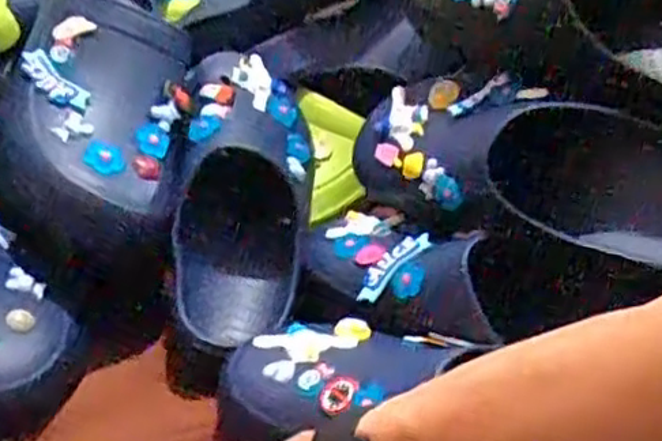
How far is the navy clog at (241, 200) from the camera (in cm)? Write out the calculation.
Edges: (258, 55), (227, 350)
True span ≈ 22.3 cm
Span in the image = √((258 - 227)² + (350 - 55)²) = 297 px
Focal length ≈ 830 px
Distance = focal length · true span / span in the image = 830 · 22.3 / 297 = 62.3 cm
